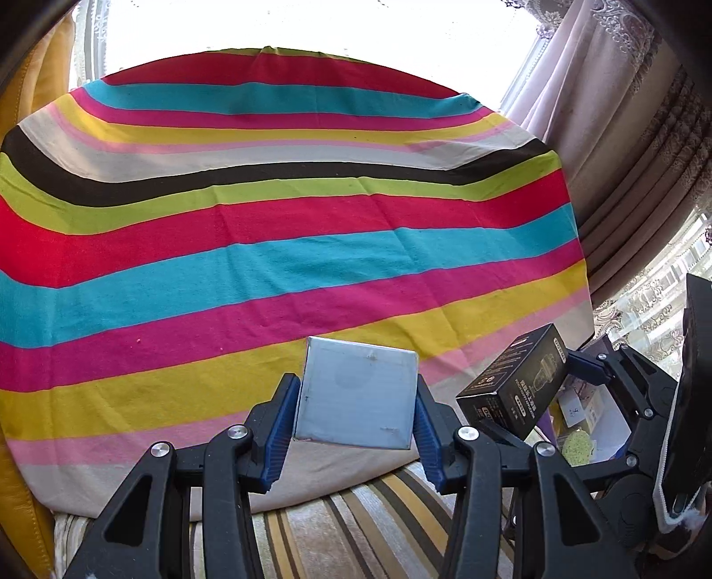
(1) How far back from the lens is point (484, 375)?
A. 58 centimetres
B. 15 centimetres
C. 30 centimetres
Solution: B
(2) Which sits closer to the camera, point (560, 437) or point (276, 532), in this frame?
A. point (560, 437)
B. point (276, 532)
Solution: B
(3) What's the range from the camera to point (565, 276)?
A. 20 centimetres
B. 38 centimetres
Solution: B
(4) nearer the camera? point (585, 287) or point (505, 369)
A. point (505, 369)
B. point (585, 287)
Solution: A
(5) What's the camera depth reading for point (380, 251)?
A. 29 centimetres
B. 48 centimetres
Solution: A
(6) Find the distance between point (276, 532) and point (484, 375).
A. 30 centimetres
B. 55 centimetres
C. 9 centimetres
D. 16 centimetres
Solution: D
